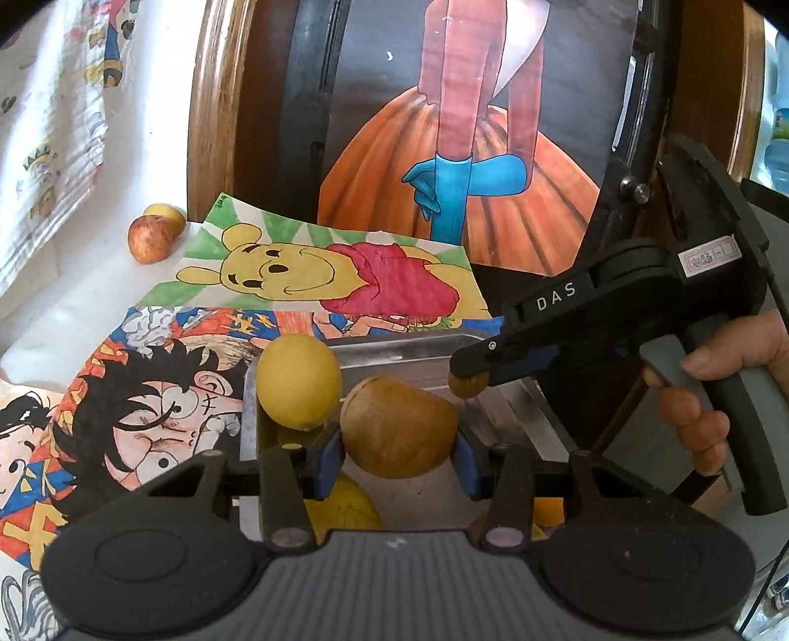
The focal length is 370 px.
To move the large brown egg-shaped fruit at pixel (397, 434) onto the spot where the red apple at pixel (147, 239) is, which way and how far in camera left/right, up/down and forward/back?
left by 29.2 centimetres, up by 15.1 centimetres, forward by 22.3 centimetres
i need to know: does the red apple go farther from the camera or closer to the camera when it's moved to the yellow round fruit at pixel (298, 387)?
closer
Which way along the image's horizontal axis does the steel tray at pixel (394, 347) need to go to meet the red apple? Reply with left or right.
left
Versus the steel tray at pixel (394, 347), is the large brown egg-shaped fruit at pixel (397, 434) closer or farther in camera depth?
closer
For a robot that picked up the red apple, which way would it carry it to reach the yellow round fruit at pixel (298, 387), left or right in the frame?
right
Does the yellow round fruit at pixel (298, 387) have a width above 4 centimetres? Reply YES or NO.
YES
